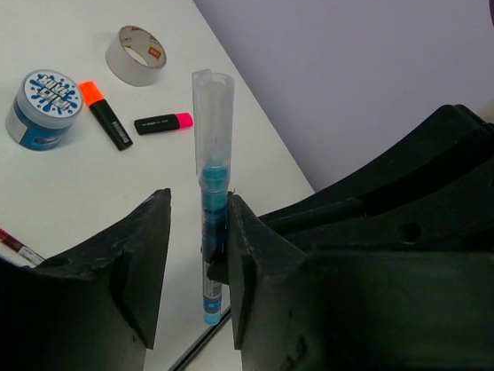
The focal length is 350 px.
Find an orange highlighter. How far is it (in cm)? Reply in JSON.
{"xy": [95, 100], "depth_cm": 47.0}
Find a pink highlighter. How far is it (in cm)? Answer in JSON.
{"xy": [171, 122], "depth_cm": 54.3}
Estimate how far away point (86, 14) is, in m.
0.557
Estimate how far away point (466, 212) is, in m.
0.117
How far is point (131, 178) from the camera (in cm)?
46.5
